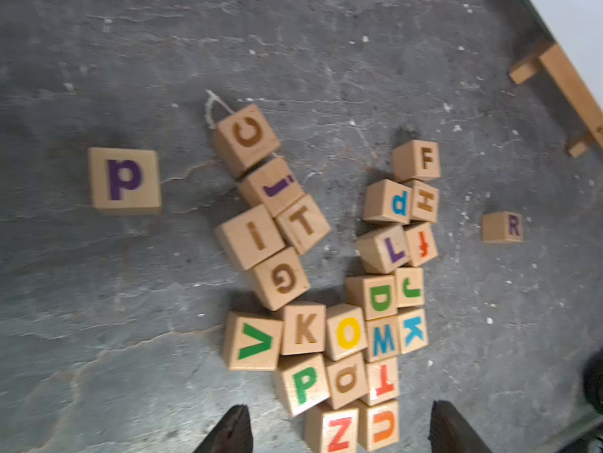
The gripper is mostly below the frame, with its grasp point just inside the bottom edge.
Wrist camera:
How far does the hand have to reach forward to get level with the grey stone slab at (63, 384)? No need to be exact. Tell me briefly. Around 0.06m to go.
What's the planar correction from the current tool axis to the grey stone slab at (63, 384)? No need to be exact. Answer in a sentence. It's 0.15m left and 0.05m down.
